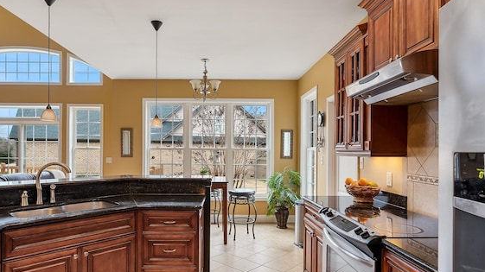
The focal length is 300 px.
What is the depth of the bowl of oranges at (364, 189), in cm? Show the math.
Opposite edges: (345, 189), (380, 189)
Physical size ~ 28.7 cm
Size in the image = 380 - 345 = 35 px
Distance = focal length * physical size / size in the image = 300 * 28.7 / 35 = 246.0 cm
